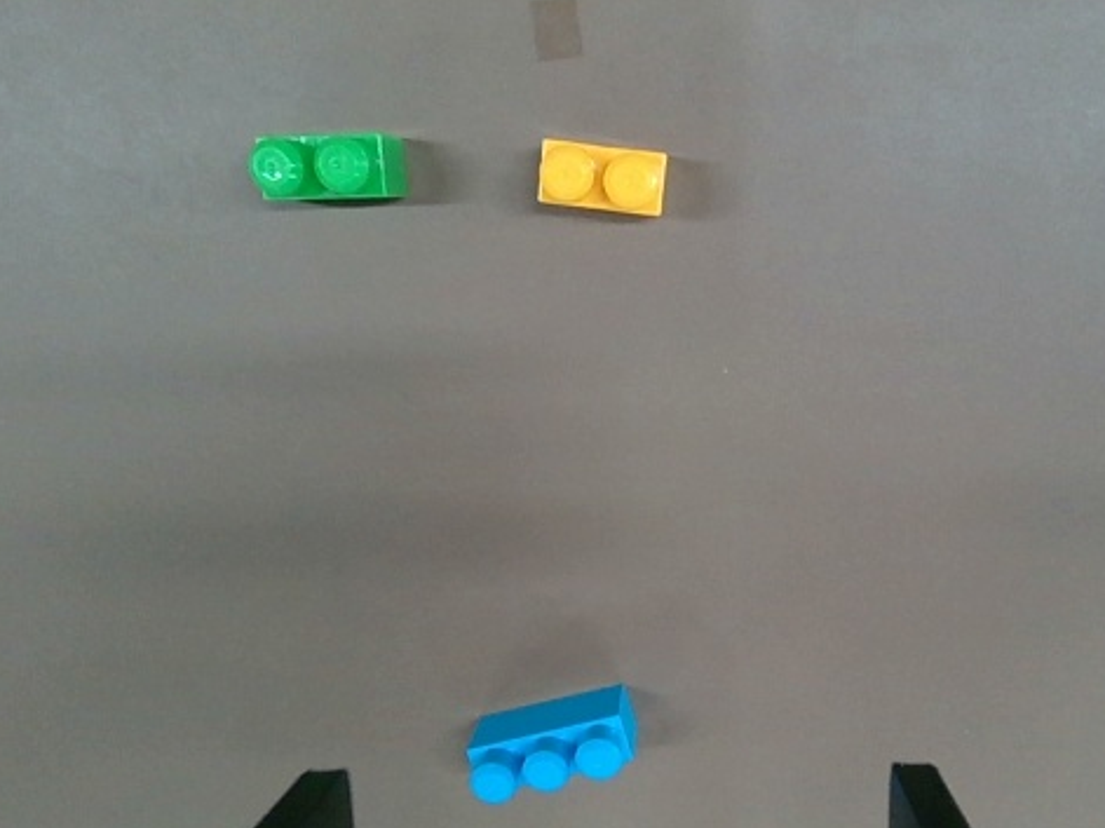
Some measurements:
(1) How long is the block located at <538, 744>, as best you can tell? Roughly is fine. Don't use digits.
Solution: Ten centimetres
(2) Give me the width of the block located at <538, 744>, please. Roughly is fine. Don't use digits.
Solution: Five centimetres
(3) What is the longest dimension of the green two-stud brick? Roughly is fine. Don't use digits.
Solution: Seven centimetres
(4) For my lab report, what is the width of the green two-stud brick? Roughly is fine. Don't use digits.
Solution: Three centimetres
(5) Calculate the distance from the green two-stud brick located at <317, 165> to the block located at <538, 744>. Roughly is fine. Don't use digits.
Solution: Thirty-four centimetres
